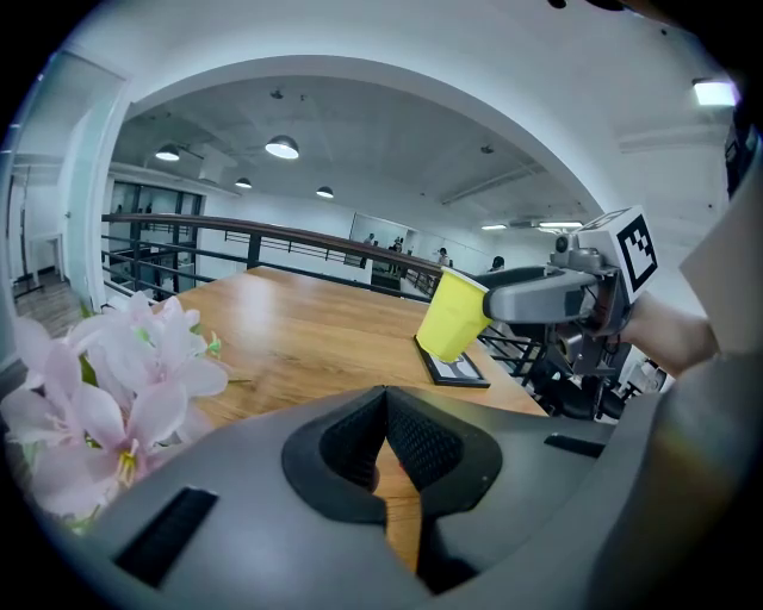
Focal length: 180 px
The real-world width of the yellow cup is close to 54 mm.
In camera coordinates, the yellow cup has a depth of 147 mm.
